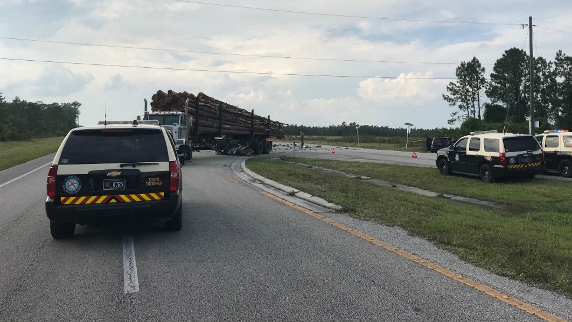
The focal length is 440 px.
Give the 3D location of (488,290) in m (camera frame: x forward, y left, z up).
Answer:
(4.50, -2.05, -1.31)

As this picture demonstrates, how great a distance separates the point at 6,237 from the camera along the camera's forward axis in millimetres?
7082

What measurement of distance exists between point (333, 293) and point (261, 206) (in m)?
5.61

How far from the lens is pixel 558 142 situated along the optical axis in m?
16.5

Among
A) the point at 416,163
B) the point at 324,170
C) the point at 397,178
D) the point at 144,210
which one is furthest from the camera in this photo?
the point at 416,163

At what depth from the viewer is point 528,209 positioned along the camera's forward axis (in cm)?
955

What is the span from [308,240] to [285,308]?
2.66 meters

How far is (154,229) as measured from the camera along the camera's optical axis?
303 inches

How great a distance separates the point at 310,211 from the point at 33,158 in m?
27.0

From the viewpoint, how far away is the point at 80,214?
21.0 ft

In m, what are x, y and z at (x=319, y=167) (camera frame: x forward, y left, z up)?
(21.31, -1.60, -0.33)

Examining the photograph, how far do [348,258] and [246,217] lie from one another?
327 centimetres

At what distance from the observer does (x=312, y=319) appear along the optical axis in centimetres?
388

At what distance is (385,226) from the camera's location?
767cm

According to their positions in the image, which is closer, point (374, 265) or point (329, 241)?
point (374, 265)

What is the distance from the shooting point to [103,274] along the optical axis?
17.1 feet

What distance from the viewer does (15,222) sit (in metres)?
8.36

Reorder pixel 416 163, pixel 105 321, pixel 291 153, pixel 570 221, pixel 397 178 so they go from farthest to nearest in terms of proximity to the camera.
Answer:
pixel 291 153, pixel 416 163, pixel 397 178, pixel 570 221, pixel 105 321

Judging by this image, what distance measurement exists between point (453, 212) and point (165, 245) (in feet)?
18.3

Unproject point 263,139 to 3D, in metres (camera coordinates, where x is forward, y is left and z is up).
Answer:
(37.25, 1.90, 1.80)

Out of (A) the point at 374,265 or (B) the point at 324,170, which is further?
(B) the point at 324,170

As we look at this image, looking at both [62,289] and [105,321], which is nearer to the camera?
[105,321]

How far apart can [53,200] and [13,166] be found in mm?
20749
